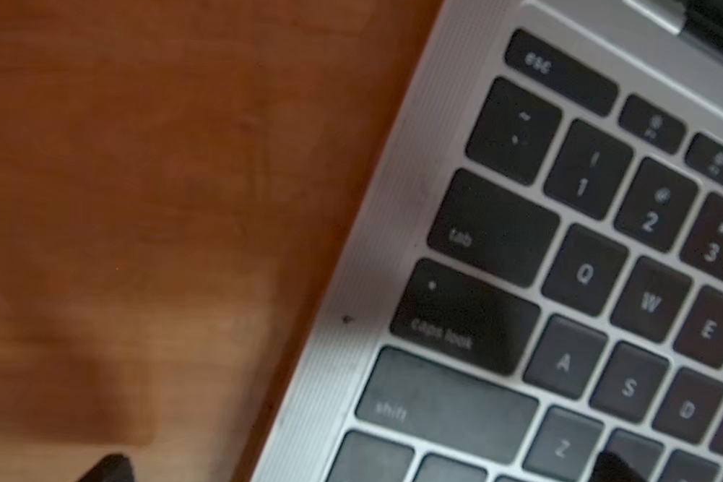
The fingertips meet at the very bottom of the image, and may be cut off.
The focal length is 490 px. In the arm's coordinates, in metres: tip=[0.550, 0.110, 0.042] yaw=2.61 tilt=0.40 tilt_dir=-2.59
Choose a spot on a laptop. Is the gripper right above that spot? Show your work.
Laptop: pixel (690, 249)
Going straight down, the gripper lands at: (347, 452)
Error right in the image ≈ 0.079 m
Error up in the image ≈ 0.039 m
Image right, in the arm's axes = (cos(yaw), sin(yaw)) = (cos(2.61), sin(2.61)) = (-0.862, 0.507)
Image up, in the arm's axes = (-sin(yaw), cos(yaw)) = (-0.507, -0.862)
Move = error right × image right + error up × image up = 0.079 × (-0.862, 0.507) + 0.039 × (-0.507, -0.862) = (-0.088, 0.006) m
Goal = tip + move = (0.550, 0.110) + (-0.088, 0.006) = (0.462, 0.116) m
Distance to move = √((-0.088)² + 0.006²) = 0.088 m
Lined up (within 0.02 m)? 0.088 ≥ 0.02, so no
